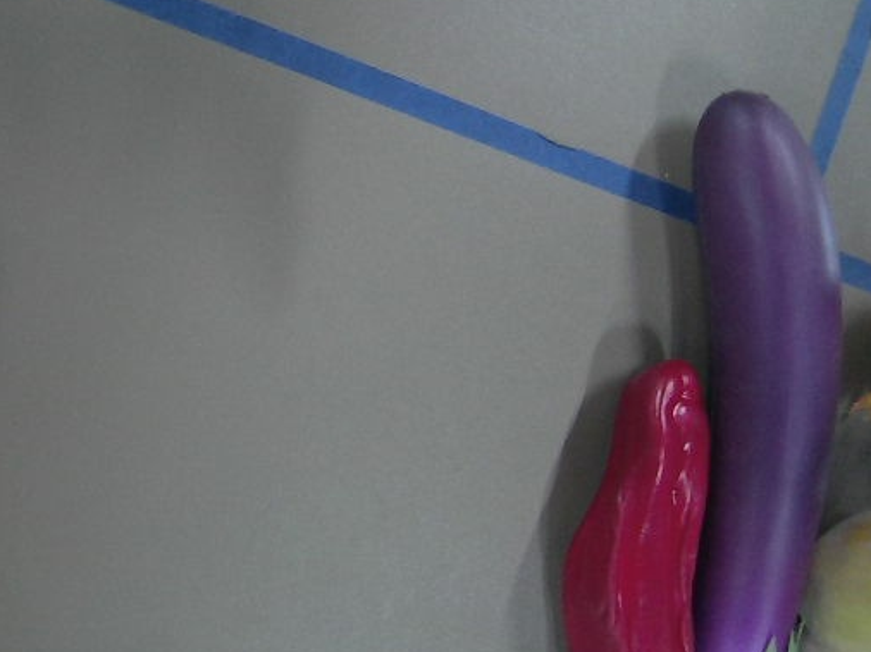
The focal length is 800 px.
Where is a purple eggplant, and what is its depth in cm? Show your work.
Position in the image: (763, 212)
Edge pixels: (767, 97), (767, 651)
Span in pixels = 651 - 97 = 554 px
True span ≈ 18.2 cm
Depth = focal length × true span / span in pixels = 800 × 18.2 / 554 = 26.3 cm
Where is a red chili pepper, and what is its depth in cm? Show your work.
Position in the image: (629, 572)
Edge pixels: (571, 550), (696, 553)
Span in pixels = √((696 - 571)² + (553 - 550)²) = 125 px
True span ≈ 4.0 cm
Depth = focal length × true span / span in pixels = 800 × 4.0 / 125 = 25.6 cm
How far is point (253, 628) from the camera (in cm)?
27.2
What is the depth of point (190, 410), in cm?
25.7
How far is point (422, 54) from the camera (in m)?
0.252
